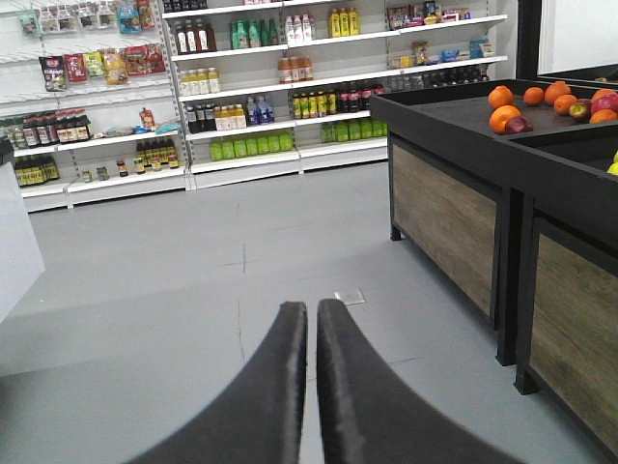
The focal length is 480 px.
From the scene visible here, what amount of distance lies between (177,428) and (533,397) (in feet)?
3.42

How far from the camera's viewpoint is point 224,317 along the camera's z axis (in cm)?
201.0

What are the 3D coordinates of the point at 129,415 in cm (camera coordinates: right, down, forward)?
(-55.5, 62.2, 151.8)

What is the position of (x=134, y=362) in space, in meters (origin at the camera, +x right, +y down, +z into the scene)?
(-0.635, 0.536, 1.784)

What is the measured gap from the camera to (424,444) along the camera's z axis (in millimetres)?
62

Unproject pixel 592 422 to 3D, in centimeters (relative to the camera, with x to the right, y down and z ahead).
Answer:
(65.4, 47.2, 110.3)

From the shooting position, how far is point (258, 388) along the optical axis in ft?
0.26

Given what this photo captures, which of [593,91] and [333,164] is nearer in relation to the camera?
[593,91]

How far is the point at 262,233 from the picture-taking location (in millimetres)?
2857

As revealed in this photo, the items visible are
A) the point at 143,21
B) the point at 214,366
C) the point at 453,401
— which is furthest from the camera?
the point at 143,21

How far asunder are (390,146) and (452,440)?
2.34 metres

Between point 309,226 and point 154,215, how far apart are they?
1.22 metres

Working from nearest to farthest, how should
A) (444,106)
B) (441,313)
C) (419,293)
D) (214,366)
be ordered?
(214,366) → (441,313) → (419,293) → (444,106)

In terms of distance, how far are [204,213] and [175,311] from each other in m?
1.33

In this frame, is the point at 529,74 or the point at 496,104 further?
the point at 529,74

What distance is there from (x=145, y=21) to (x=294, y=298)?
2.87 meters

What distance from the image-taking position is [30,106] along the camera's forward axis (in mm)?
3923

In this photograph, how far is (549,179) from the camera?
104.0 cm

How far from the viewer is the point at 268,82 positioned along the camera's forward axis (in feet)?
13.59

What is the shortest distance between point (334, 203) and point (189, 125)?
152.6 cm

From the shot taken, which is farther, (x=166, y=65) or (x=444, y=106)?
(x=166, y=65)

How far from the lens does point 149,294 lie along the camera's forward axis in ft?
7.49

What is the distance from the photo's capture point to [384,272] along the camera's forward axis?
7.288 feet
